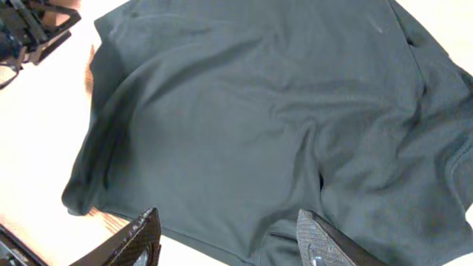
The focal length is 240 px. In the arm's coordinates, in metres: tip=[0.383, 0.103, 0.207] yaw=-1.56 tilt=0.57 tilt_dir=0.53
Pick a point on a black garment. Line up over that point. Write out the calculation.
Black garment: at (281, 106)
Spot straight below the gripper: (287, 169)
Error right in the image ≈ -0.006 m
Error up in the image ≈ 0.080 m
Image right, in the arm's axes = (cos(yaw), sin(yaw)) = (cos(-1.56), sin(-1.56)) = (0.011, -1.000)
Image up, in the arm's axes = (-sin(yaw), cos(yaw)) = (1.000, 0.011)
Move = error right × image right + error up × image up = -0.006 × (0.011, -1.000) + 0.080 × (1.000, 0.011) = (0.080, 0.007) m
New position = tip + move = (0.383, 0.103) + (0.080, 0.007) = (0.463, 0.110) m
Distance to move = √(0.080² + 0.007²) = 0.080 m
Already lined up (within 0.02 m)? 0.080 ≥ 0.02, so no
